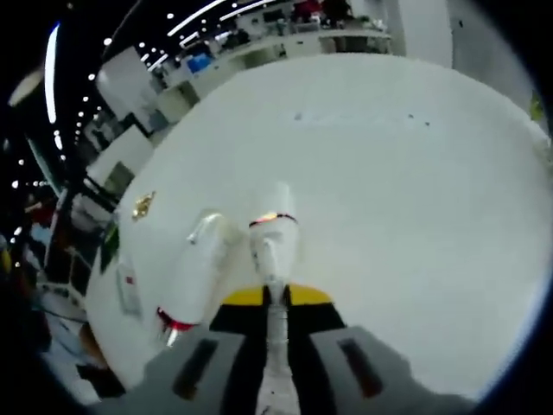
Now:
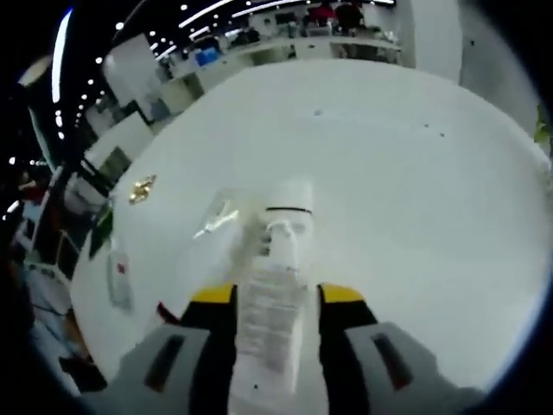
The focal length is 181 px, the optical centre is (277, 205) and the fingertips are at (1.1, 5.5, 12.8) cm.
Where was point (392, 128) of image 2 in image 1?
[377, 124]
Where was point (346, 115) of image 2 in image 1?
[330, 115]
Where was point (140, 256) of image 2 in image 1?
[146, 268]
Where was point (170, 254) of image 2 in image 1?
[170, 264]
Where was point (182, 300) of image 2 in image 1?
[182, 305]
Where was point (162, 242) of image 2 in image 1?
[163, 254]
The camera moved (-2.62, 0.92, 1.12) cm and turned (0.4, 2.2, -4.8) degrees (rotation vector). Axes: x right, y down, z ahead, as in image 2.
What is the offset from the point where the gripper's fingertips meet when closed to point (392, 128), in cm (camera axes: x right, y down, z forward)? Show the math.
Same point in image 1: (377, 124)
Lens distortion: too large to triangulate
Depth by eye: about 22.3 cm
Right of the camera: about 18.0 cm
Down from the camera: about -12.0 cm
From the fingertips = (right, down, depth) - fingertips = (18.0, -12.0, 22.3) - (1.1, 5.5, 12.8) = (16.9, -17.5, 9.5) cm
Would the fingertips close on that exact spot? no
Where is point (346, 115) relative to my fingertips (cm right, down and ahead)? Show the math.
Same point in image 1: (330, 115)
Lens distortion: too large to triangulate
Depth by eye: about 26.3 cm
Right of the camera: about 11.7 cm
Down from the camera: about -15.2 cm
From the fingertips = (right, down, depth) - fingertips = (11.7, -15.2, 26.3) - (1.1, 5.5, 12.8) = (10.6, -20.7, 13.5) cm
Would the fingertips close on that exact spot? no
